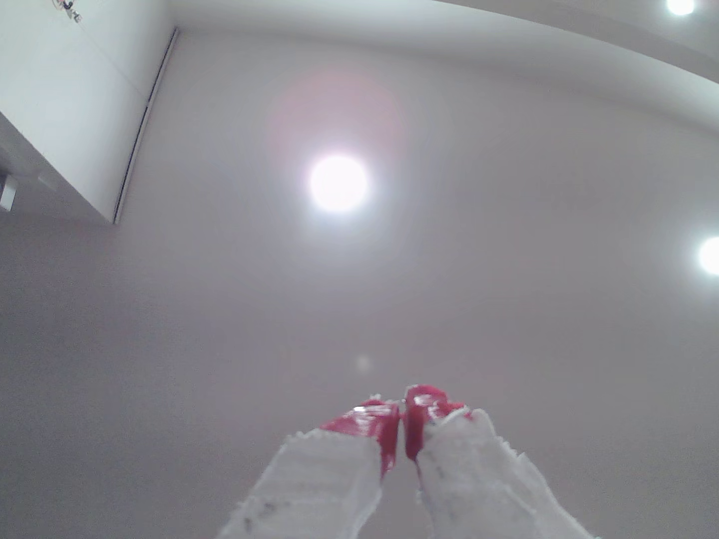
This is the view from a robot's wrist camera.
1. Give me the depth of the lamp-lit ceiling @ 470,310. Roughly is fine.
78 cm
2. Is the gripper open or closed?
Closed or nearly closed
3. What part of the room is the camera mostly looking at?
The ceiling
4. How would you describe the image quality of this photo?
The image is hazy and a bit grainy, with glare from overexposed bright spots.
5. How far from the lamp-lit ceiling @ 470,310 is the point at 649,337? Roughly is fine.
28 cm
